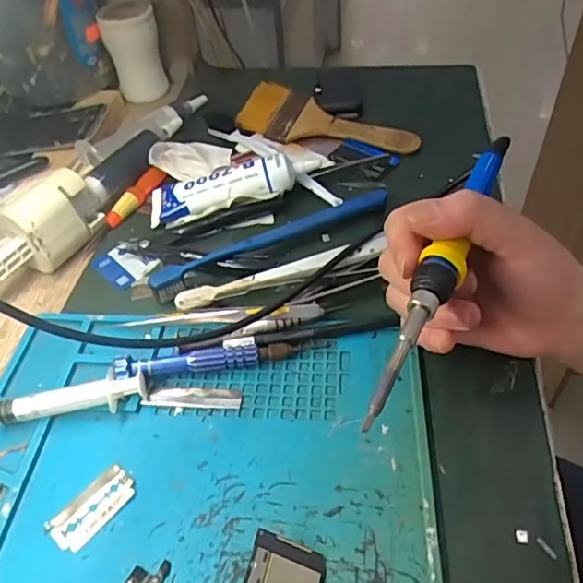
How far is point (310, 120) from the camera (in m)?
0.478
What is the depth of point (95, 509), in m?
0.265
